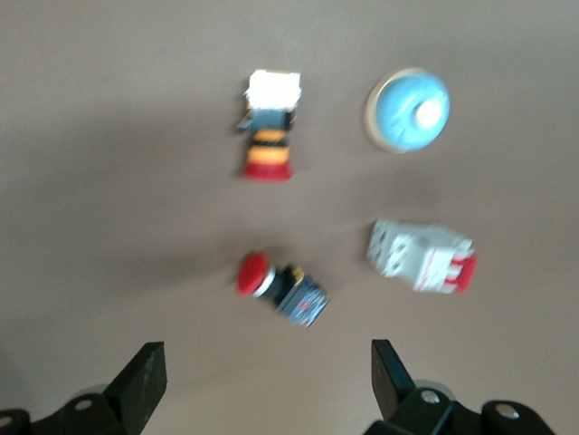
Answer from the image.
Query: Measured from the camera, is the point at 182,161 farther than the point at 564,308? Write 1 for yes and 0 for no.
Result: 0
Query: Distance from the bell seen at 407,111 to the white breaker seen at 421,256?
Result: ~11.6 centimeters
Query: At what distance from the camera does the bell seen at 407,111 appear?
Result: ~26.7 centimeters
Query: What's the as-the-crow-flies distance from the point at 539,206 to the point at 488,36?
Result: ~18.6 centimeters
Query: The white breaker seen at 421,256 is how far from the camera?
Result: ~28.4 centimeters
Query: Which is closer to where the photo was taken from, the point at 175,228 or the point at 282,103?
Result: the point at 282,103
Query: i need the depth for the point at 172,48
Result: ~24.7 centimeters
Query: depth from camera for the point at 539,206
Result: ~36.8 centimeters
